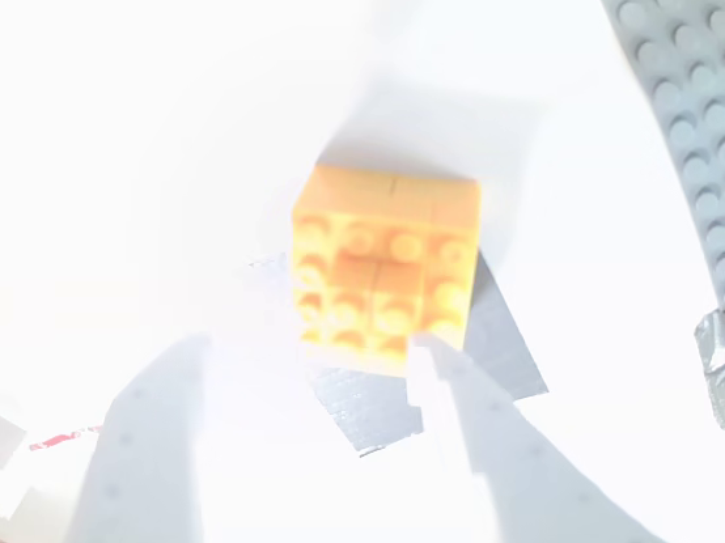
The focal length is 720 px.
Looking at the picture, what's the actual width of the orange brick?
about 3.2 cm
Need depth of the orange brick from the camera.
about 12.3 cm
